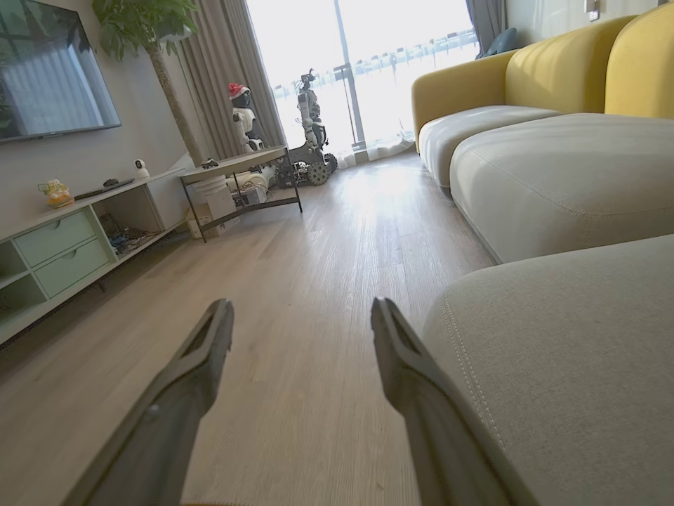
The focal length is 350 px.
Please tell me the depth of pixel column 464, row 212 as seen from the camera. 1.45 m
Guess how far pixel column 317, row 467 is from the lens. 0.66 m
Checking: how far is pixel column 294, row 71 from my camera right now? 3.71 m
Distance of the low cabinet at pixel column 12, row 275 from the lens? 1.31 m
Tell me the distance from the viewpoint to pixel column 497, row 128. 1.68 m
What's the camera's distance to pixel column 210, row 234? 2.46 m
